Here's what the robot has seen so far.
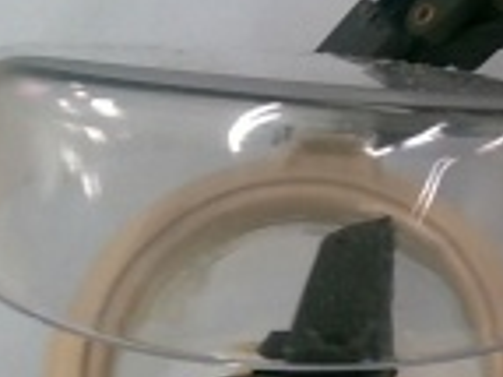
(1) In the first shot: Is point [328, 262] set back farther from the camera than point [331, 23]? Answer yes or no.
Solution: no
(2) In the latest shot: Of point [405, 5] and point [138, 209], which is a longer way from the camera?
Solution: point [405, 5]
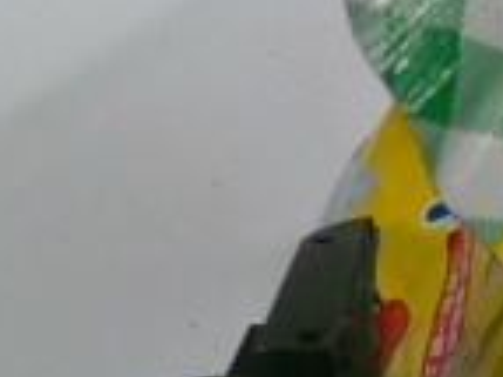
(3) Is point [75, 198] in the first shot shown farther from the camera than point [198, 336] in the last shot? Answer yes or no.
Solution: no
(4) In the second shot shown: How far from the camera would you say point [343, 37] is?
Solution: approximately 30.6 cm
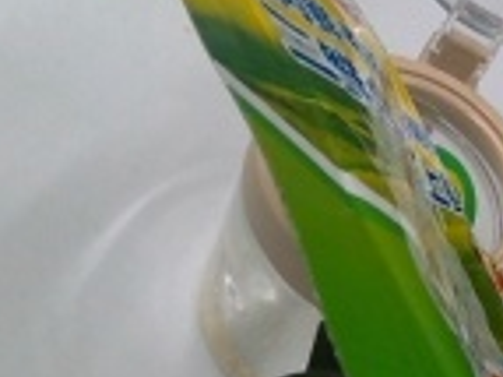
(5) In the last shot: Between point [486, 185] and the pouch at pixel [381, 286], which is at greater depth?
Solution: point [486, 185]
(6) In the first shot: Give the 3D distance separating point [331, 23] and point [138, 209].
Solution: approximately 22.3 cm
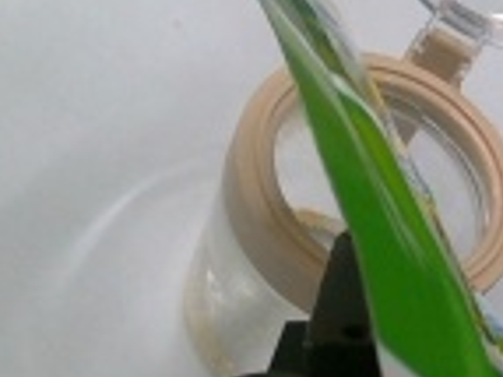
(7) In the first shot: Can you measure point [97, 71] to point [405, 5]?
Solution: approximately 12.1 cm
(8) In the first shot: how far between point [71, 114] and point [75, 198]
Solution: approximately 0.9 cm
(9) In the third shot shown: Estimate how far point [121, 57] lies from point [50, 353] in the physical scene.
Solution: approximately 12.1 cm
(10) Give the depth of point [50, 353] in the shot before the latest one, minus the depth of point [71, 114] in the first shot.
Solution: 16.4 cm
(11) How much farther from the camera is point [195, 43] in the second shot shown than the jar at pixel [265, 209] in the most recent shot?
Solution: 11.3 cm
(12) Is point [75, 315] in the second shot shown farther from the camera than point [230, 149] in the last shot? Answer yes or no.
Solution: yes
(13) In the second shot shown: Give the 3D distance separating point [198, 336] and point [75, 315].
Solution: approximately 3.5 cm
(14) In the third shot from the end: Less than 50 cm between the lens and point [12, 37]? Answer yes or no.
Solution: yes
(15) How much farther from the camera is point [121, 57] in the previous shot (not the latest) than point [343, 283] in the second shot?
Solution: 22.7 cm
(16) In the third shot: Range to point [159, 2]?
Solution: approximately 33.3 cm
